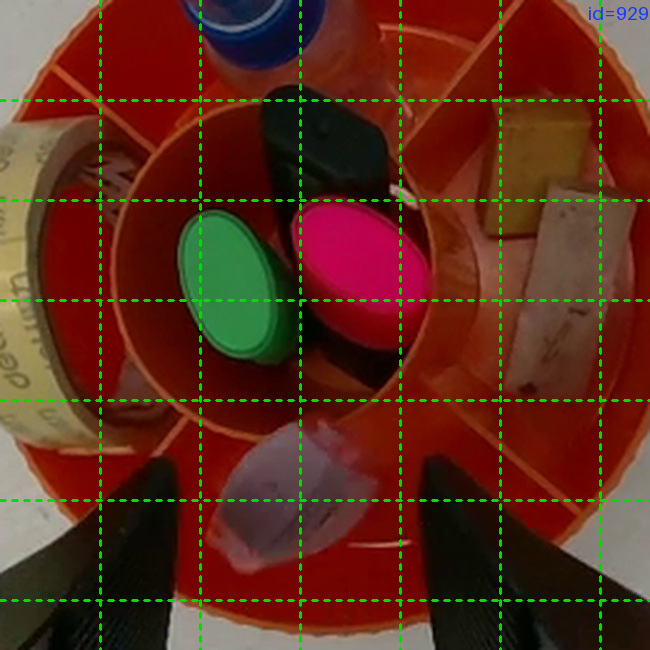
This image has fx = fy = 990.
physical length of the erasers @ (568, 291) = 5.3 cm
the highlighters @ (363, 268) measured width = 2.4 cm
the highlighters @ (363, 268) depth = 16.6 cm
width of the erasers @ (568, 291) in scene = 2.1 cm
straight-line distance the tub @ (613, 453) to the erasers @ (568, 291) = 4.9 cm
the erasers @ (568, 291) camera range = 23.2 cm
